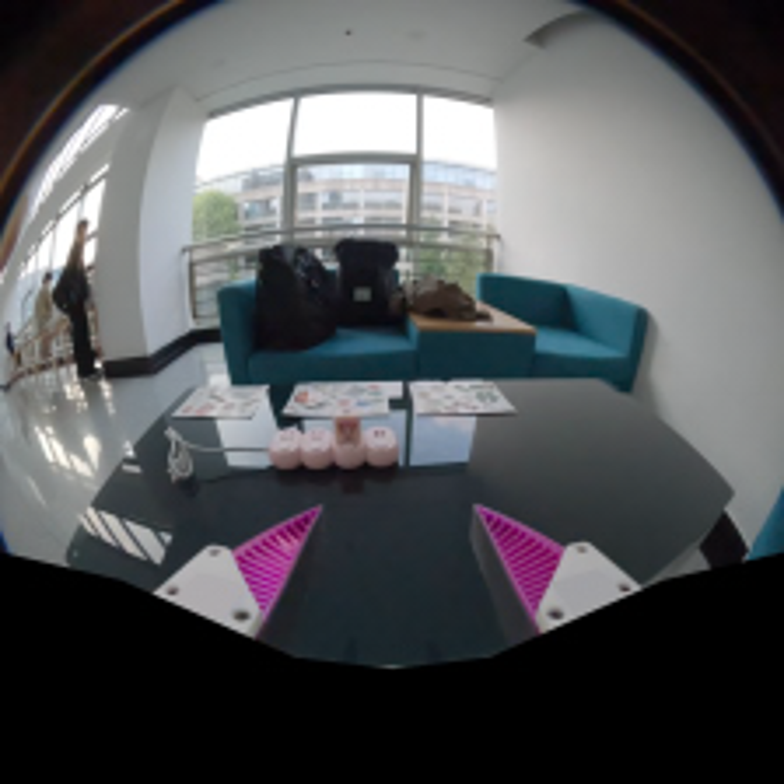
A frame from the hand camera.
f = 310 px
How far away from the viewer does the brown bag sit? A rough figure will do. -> Approximately 43 in
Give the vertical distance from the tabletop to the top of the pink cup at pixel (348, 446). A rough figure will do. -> Approximately 3 in
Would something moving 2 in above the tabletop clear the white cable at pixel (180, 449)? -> Yes
